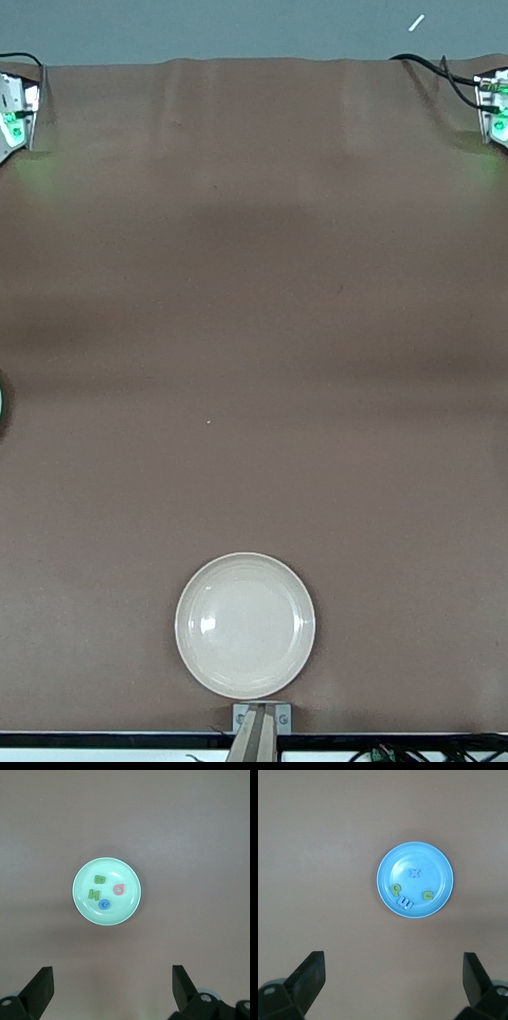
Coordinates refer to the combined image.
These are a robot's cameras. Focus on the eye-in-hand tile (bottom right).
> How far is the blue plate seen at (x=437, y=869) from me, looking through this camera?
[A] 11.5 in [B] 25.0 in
[B]
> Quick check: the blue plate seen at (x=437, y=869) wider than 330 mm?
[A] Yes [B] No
[B]
